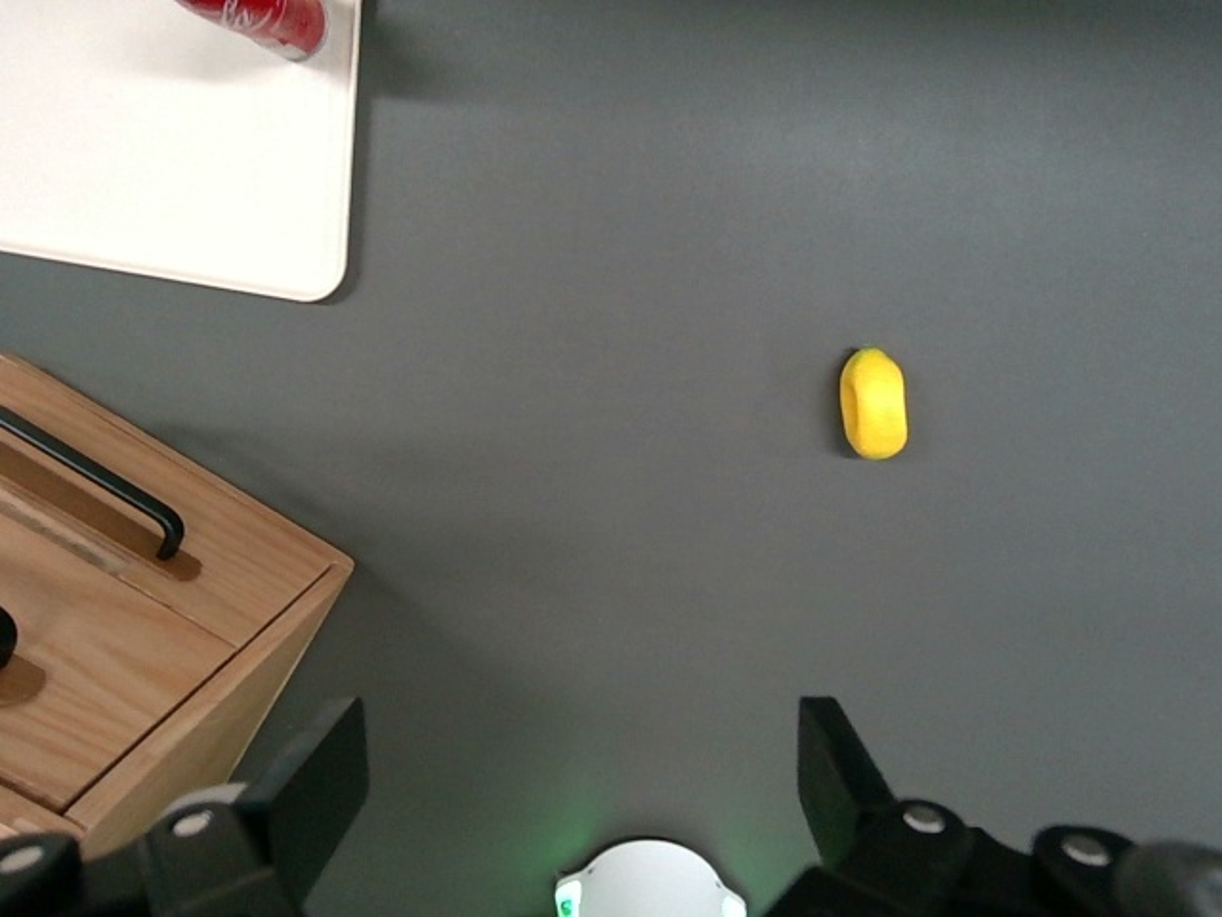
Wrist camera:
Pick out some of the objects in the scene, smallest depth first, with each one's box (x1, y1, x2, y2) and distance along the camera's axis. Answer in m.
1. wooden drawer cabinet: [0, 357, 351, 854], 0.414 m
2. yellow object: [840, 348, 907, 460], 0.535 m
3. white tray: [0, 0, 361, 302], 0.548 m

